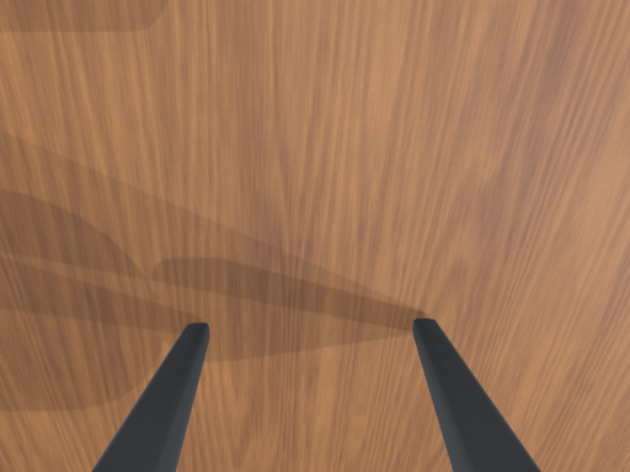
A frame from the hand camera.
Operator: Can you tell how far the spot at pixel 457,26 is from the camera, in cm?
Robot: The spot at pixel 457,26 sits about 8.2 cm away.
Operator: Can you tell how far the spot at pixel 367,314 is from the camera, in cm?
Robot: The spot at pixel 367,314 sits about 11.3 cm away.
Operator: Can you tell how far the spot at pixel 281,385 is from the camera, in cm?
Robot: The spot at pixel 281,385 sits about 12.5 cm away.
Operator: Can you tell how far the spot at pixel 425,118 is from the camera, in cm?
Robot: The spot at pixel 425,118 sits about 9.0 cm away.
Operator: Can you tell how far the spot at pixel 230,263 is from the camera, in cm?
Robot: The spot at pixel 230,263 sits about 10.5 cm away.
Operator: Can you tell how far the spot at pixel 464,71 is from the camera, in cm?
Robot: The spot at pixel 464,71 sits about 8.6 cm away.
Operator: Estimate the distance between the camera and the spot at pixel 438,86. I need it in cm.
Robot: The spot at pixel 438,86 sits about 8.7 cm away.
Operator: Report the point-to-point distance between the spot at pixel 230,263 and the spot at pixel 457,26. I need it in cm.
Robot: That's roughly 7.2 cm.
